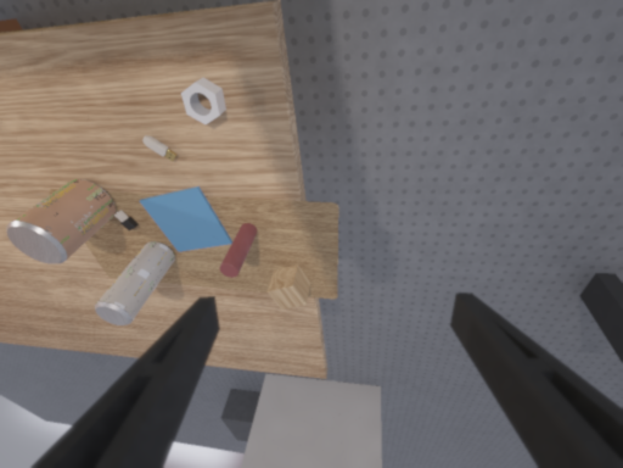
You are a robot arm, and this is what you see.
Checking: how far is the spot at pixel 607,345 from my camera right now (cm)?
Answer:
157.2 cm from the camera.
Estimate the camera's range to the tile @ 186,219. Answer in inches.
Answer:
Roughly 18.4 in.
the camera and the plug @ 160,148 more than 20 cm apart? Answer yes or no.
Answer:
Yes.
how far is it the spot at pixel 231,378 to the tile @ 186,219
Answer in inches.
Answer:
Roughly 97.8 in.
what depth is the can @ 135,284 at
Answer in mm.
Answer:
Looks like 450 mm.
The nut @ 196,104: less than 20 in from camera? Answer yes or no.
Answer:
Yes.
